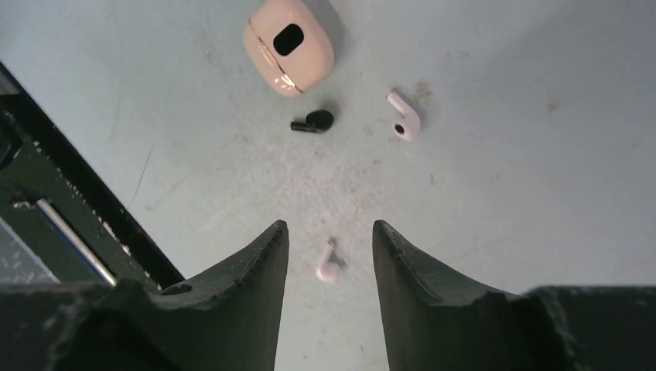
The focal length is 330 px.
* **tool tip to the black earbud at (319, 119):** 86 millimeters
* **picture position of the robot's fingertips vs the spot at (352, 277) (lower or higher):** higher
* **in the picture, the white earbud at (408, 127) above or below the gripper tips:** above
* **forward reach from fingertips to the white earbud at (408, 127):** 68 millimeters
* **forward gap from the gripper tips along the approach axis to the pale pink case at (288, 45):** 98 millimeters
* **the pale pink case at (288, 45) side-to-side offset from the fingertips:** 23 millimeters left
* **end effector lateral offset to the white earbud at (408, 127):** 46 millimeters right
